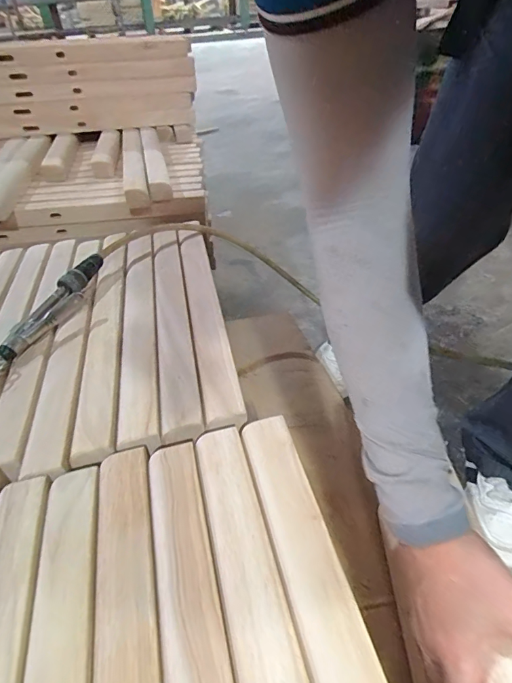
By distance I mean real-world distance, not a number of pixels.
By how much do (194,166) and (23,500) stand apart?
29.63 inches

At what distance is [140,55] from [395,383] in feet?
4.576

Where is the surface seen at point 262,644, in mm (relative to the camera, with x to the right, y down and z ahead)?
(4, 174, 235)

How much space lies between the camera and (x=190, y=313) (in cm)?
48.6

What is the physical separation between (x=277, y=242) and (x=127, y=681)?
5.481 feet

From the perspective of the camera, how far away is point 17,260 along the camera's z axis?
2.017ft

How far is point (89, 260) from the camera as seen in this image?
53.6cm

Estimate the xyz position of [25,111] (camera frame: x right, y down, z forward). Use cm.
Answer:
(-53.5, -53.3, 95.8)

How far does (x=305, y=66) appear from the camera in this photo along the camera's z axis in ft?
0.823

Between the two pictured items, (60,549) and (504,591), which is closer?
(504,591)

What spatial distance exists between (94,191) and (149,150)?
0.165 m

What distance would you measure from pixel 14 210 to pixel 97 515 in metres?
0.626

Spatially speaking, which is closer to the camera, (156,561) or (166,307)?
(156,561)

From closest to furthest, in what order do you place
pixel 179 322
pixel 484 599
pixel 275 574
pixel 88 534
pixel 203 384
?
1. pixel 484 599
2. pixel 275 574
3. pixel 88 534
4. pixel 203 384
5. pixel 179 322

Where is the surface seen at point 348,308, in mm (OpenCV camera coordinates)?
(61, -22, 274)

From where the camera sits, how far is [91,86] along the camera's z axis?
1.050 metres

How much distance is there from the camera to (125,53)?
3.899ft

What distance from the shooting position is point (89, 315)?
1.636ft

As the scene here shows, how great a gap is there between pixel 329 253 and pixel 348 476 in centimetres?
34.9

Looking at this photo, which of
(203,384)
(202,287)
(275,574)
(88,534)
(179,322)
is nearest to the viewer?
(275,574)

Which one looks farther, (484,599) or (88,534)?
(88,534)

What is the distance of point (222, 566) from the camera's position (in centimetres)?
26.7

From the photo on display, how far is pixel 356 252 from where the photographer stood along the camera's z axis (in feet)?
0.884
